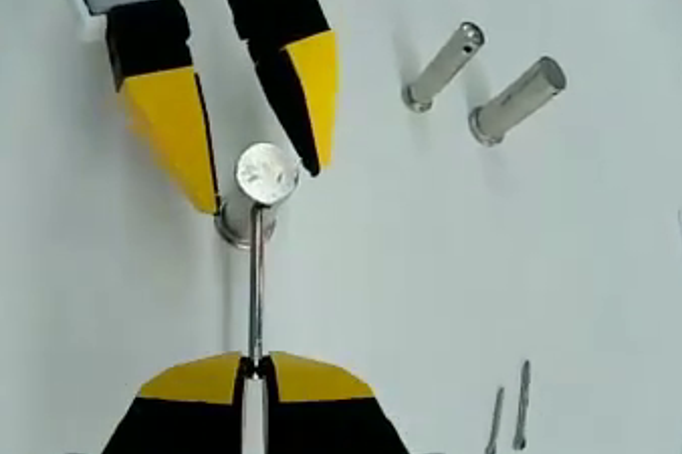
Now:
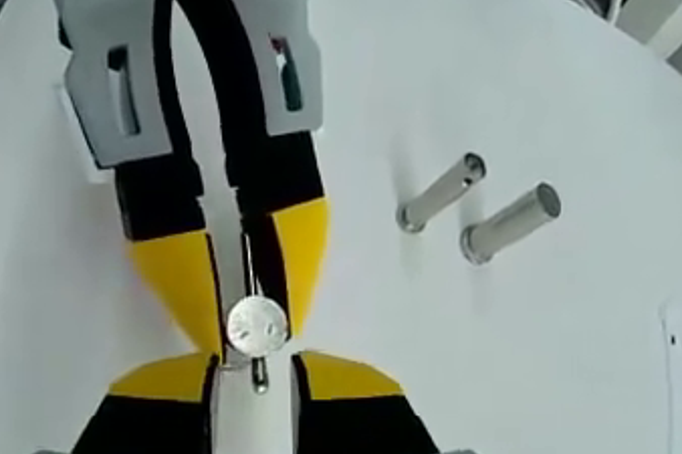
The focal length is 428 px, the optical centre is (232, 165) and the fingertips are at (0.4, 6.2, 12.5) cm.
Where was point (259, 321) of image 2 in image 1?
[269, 170]
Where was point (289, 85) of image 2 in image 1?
out of view
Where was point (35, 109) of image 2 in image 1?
[38, 22]
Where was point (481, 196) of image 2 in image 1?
[485, 77]
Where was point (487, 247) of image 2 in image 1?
[496, 127]
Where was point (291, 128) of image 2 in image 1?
out of view
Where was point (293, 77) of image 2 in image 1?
out of view
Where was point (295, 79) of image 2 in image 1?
out of view
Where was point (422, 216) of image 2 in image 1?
[428, 94]
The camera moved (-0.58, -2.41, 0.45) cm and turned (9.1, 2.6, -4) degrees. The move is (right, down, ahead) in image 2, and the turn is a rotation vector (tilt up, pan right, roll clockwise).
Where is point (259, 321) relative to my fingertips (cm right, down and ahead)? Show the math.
Match in image 1: (269, 170)
Lens distortion: too large to triangulate
Depth by eye ~ 12.0 cm
Right of the camera ~ 0.8 cm
Down from the camera ~ 4.6 cm
From the fingertips = (right, down, depth) - fingertips = (0.8, 4.6, 12.0) - (0.4, 6.2, 12.5) = (0.4, -1.6, -0.5) cm
Between the fingers? maybe
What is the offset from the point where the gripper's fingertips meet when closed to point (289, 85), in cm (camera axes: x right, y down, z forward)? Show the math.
Match in image 1: out of view, so can't triangulate
Depth by eye ~ 13.4 cm
Right of the camera = (x - centre x) * depth / focal length = (289 - 232) * 13.4 / 428 = 1.8 cm
Down from the camera = (y - centre y) * depth / focal length = (85 - 165) * 13.4 / 428 = -2.5 cm
From the fingertips = (right, down, depth) - fingertips = (1.8, -2.5, 13.4) - (0.4, 6.2, 12.5) = (1.4, -8.7, 0.9) cm
Between the fingers? no
